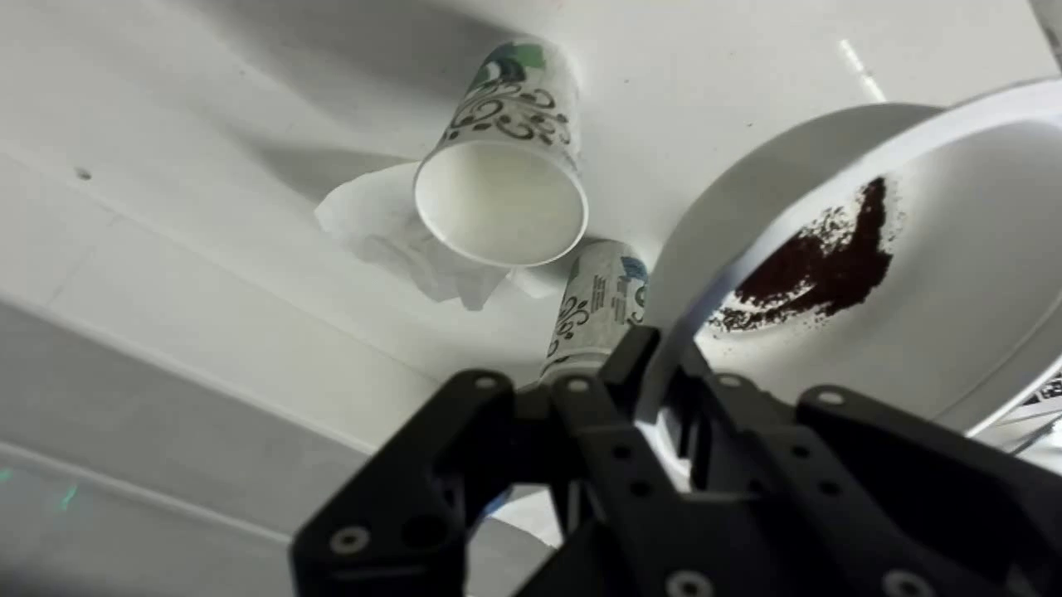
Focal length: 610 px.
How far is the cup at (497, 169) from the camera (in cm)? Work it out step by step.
Physical size ≈ 12.4 cm
Opposite edges: (487, 56), (506, 266)
Apparent size = sqrt((506 - 487)^2 + (266 - 56)^2) = 211 px
Depth = focal length * physical size / apparent size = 610 * 12.4 / 211 = 35.8 cm
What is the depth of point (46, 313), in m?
0.489
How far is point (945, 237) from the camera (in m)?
0.193
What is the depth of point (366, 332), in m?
0.635
